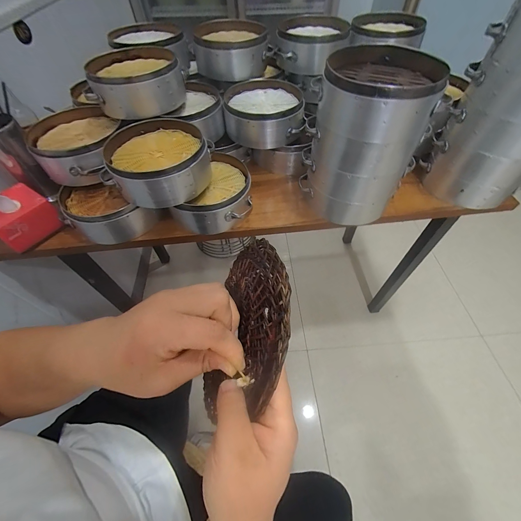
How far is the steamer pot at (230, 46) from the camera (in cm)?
67.7
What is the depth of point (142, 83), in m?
0.507
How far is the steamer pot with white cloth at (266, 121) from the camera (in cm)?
63.4
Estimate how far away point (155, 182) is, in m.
0.465
